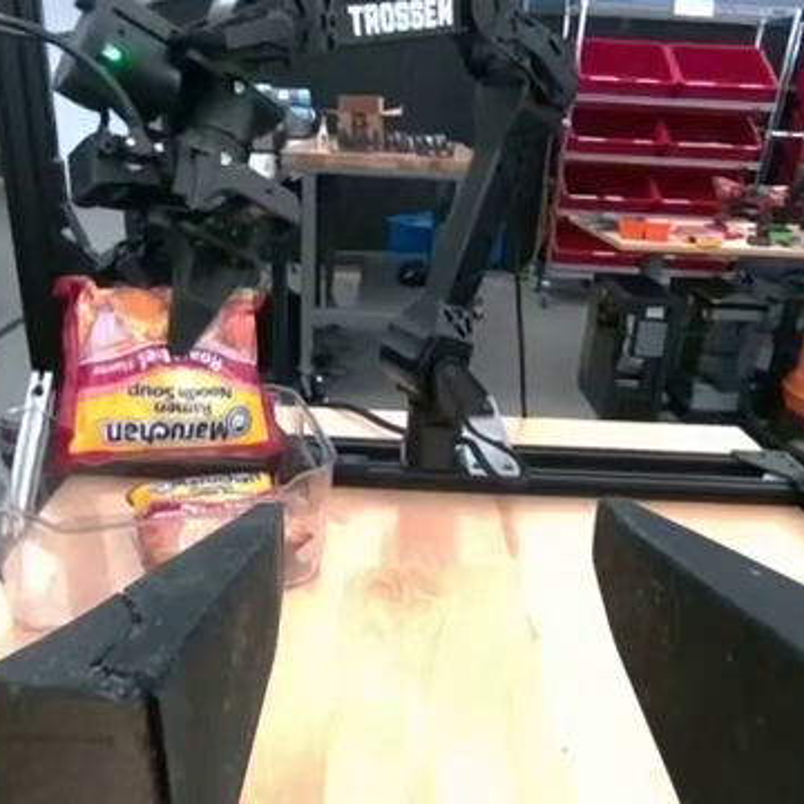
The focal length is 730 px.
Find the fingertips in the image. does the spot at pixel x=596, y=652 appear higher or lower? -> lower
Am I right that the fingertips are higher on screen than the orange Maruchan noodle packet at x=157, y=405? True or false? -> false
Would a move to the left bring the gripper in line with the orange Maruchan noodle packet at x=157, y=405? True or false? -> true
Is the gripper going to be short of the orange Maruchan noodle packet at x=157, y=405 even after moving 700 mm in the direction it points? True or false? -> false
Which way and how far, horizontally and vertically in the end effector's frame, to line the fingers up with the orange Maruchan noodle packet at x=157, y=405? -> left 155 mm / down 117 mm
